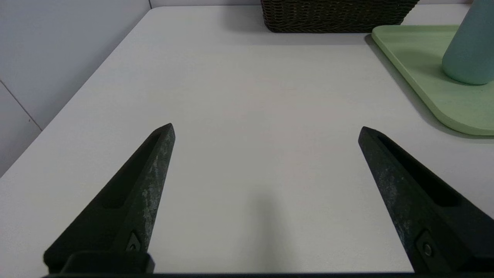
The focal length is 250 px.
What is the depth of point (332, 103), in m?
0.291
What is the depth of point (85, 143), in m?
0.250
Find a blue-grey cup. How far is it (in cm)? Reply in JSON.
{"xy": [469, 55], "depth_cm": 29.3}
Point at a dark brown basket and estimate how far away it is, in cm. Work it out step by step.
Pixel: (292, 16)
Edge pixels: (263, 16), (405, 16)
Size in pixels = 405 - 263 = 142 px
Real size: about 23.5 cm
Distance from the camera = focal length * real size / size in pixels = 250 * 23.5 / 142 = 41.4 cm
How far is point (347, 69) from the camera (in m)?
0.345
